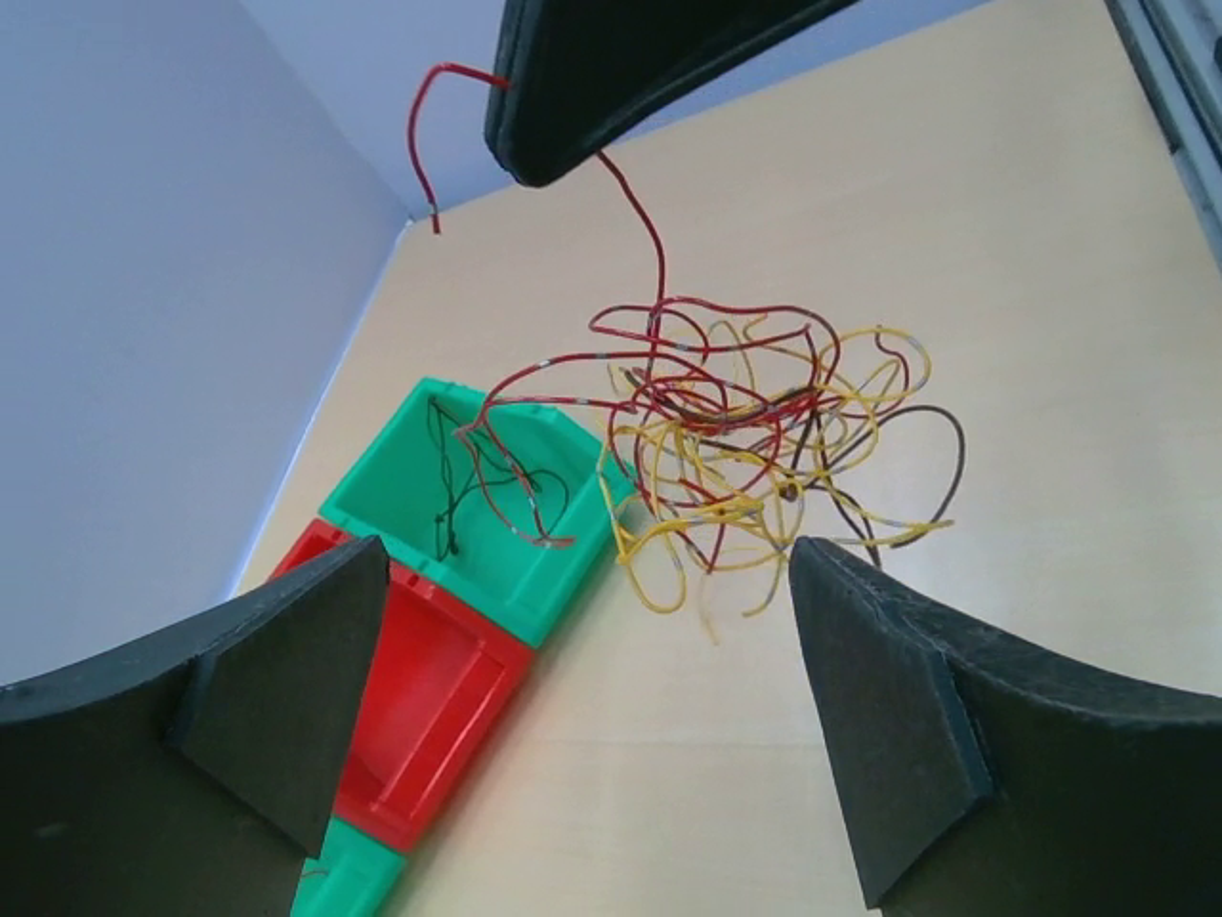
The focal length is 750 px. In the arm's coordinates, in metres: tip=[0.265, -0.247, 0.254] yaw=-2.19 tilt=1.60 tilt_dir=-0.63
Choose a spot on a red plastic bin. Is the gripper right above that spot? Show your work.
Red plastic bin: at (426, 644)
Where the gripper would land: (875, 838)
Offset right in the image ≈ -0.253 m
Offset up in the image ≈ 0.145 m
Image right, in the arm's axes = (cos(yaw), sin(yaw)) = (cos(-2.19), sin(-2.19)) = (-0.580, -0.814)
Image up, in the arm's axes = (-sin(yaw), cos(yaw)) = (0.814, -0.580)
Move = offset right × image right + offset up × image up = -0.253 × (-0.580, -0.814) + 0.145 × (0.814, -0.580) = (0.265, 0.122) m
Target = tip + move = (0.265, -0.247) + (0.265, 0.122) = (0.530, -0.125) m
Length of the move = √(0.265² + 0.122²) = 0.292 m
Lined up (within 0.02 m)? 0.292 ≥ 0.02, so no
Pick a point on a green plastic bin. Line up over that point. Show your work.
Green plastic bin: at (527, 587)
Where the gripper would land: (875, 838)
Offset right in the image ≈ -0.149 m
Offset up in the image ≈ 0.137 m
Image right, in the arm's axes = (cos(yaw), sin(yaw)) = (cos(-2.19), sin(-2.19)) = (-0.580, -0.814)
Image up, in the arm's axes = (-sin(yaw), cos(yaw)) = (0.814, -0.580)
Move = offset right × image right + offset up × image up = -0.149 × (-0.580, -0.814) + 0.137 × (0.814, -0.580) = (0.198, 0.042) m
Target = tip + move = (0.265, -0.247) + (0.198, 0.042) = (0.463, -0.205) m
Length of the move = √(0.198² + 0.042²) = 0.202 m
Lined up already (within 0.02 m)? 0.202 ≥ 0.02, so no
